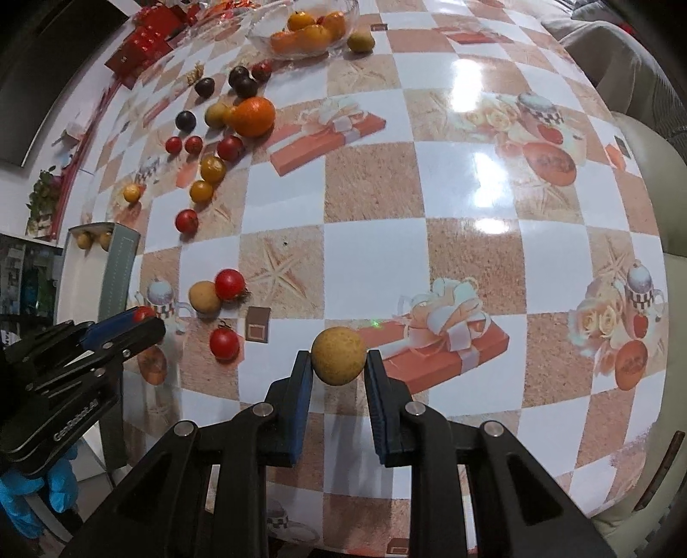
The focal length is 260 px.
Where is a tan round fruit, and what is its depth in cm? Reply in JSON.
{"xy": [338, 356], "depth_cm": 10.9}
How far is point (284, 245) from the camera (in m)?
0.179
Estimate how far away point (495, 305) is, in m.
0.143
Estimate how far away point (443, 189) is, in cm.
15.7
